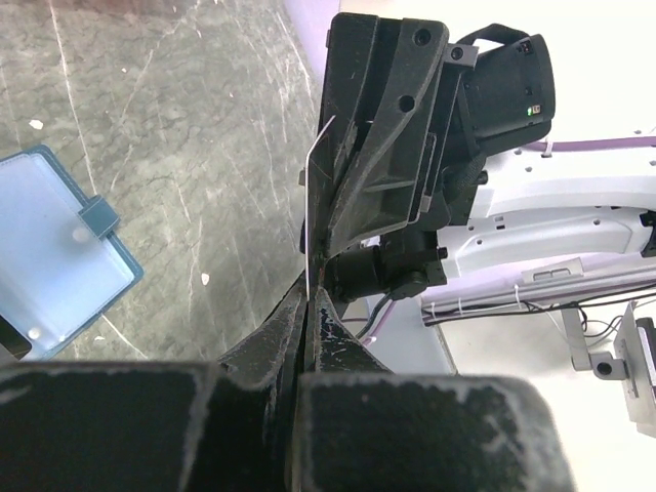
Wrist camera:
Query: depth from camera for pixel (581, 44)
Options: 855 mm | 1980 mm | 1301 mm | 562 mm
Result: 562 mm
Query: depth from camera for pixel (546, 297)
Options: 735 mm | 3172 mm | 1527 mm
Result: 735 mm
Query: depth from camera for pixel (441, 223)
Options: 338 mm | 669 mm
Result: 338 mm
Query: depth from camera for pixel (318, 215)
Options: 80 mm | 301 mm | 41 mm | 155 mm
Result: 155 mm
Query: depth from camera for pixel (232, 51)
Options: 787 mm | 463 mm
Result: 463 mm
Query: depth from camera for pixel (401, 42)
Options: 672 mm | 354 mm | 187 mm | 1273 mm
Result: 187 mm
